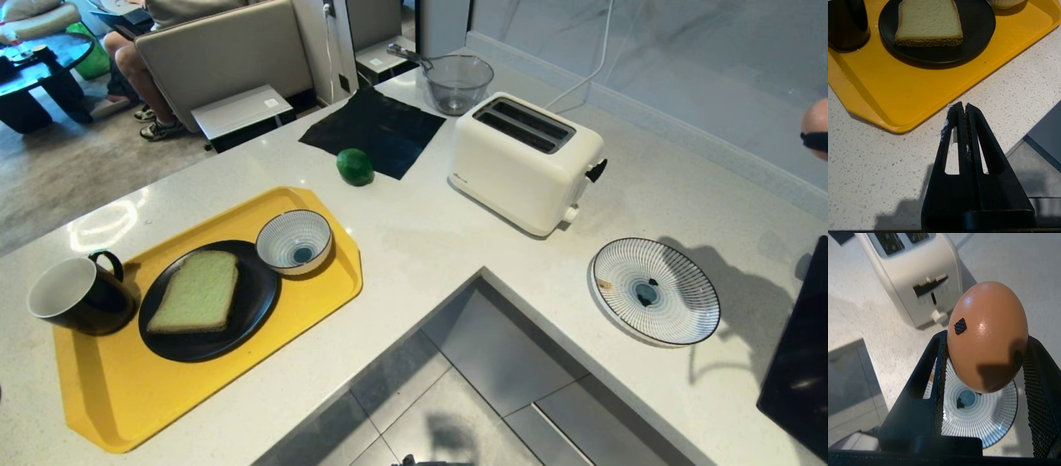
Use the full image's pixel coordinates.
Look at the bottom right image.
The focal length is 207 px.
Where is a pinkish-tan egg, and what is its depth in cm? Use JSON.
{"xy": [987, 336], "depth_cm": 9.1}
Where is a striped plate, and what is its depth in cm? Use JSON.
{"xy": [984, 424], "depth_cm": 37.4}
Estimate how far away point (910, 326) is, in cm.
42.0
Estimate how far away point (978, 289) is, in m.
0.10
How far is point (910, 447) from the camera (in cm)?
6.6
